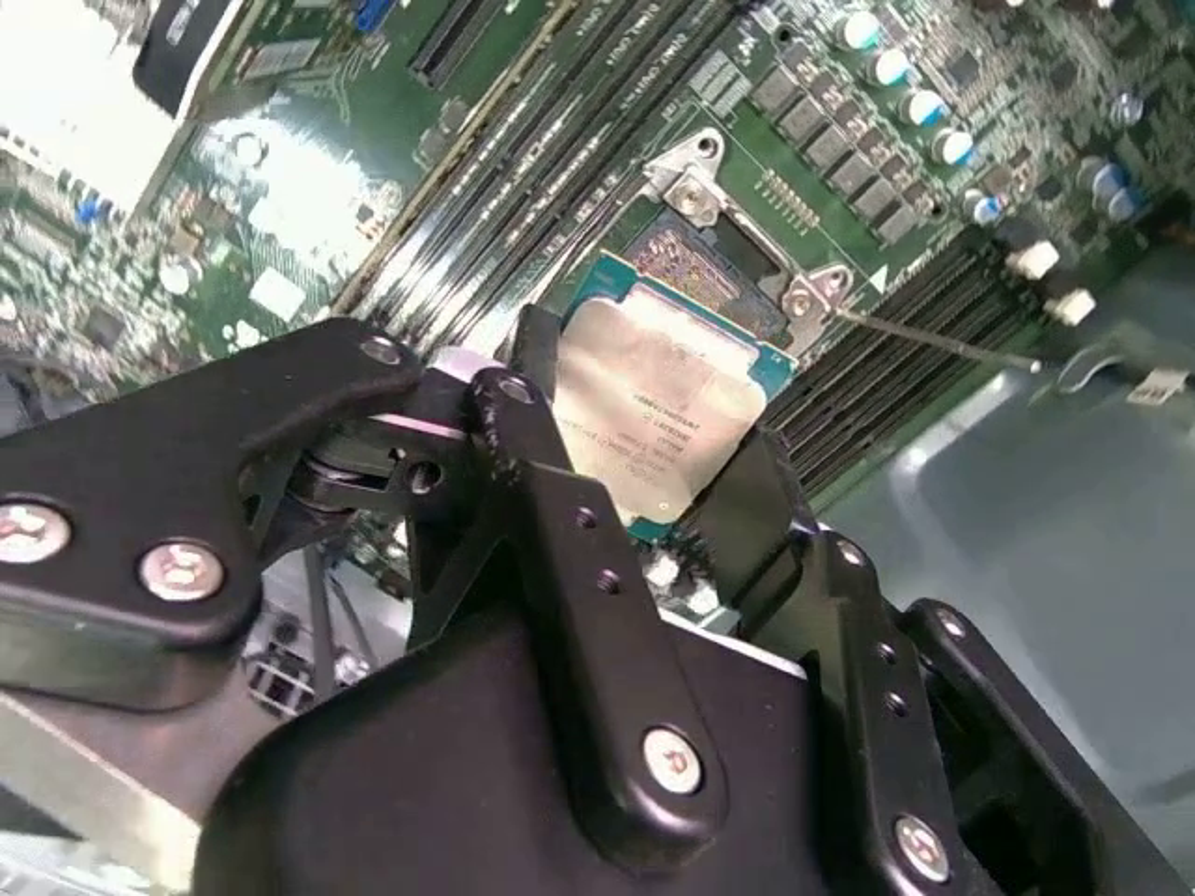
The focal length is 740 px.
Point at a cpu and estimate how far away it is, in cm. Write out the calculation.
Position in the image: (658, 415)
Endpoints: (559, 342), (733, 451)
Size in the image = sqrt((733 - 559)^2 + (451 - 342)^2) = 205 px
Actual size ≈ 4.1 cm
Distance = focal length * actual size / size in the image = 740 * 4.1 / 205 = 14.8 cm
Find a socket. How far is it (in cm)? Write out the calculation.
Position in the image: (721, 260)
Endpoints: (641, 231), (785, 318)
Size in the image = sqrt((785 - 641)^2 + (318 - 231)^2) = 168 px
Actual size ≈ 5.1 cm
Distance = focal length * actual size / size in the image = 740 * 5.1 / 168 = 22.5 cm
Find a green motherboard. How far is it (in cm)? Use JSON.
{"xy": [281, 206], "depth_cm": 21.0}
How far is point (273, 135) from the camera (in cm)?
20.1
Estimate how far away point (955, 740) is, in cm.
10.2
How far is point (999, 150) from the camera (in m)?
0.20
